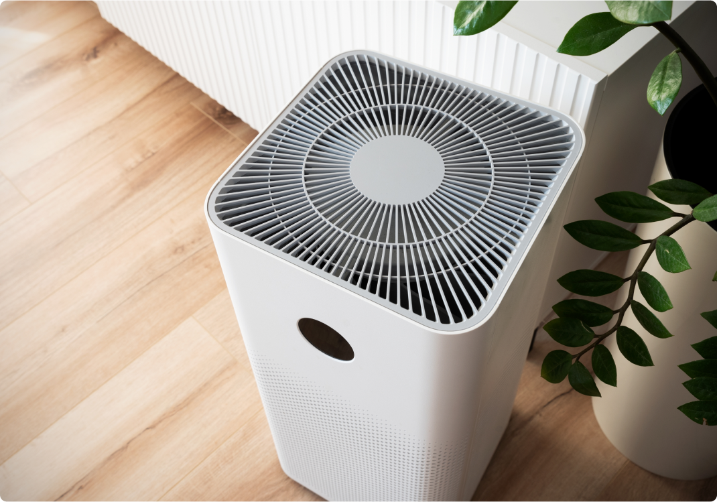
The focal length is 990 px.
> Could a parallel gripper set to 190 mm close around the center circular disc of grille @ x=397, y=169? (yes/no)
yes
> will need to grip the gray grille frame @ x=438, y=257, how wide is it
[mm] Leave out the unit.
206
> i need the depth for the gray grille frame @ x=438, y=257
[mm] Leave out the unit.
793
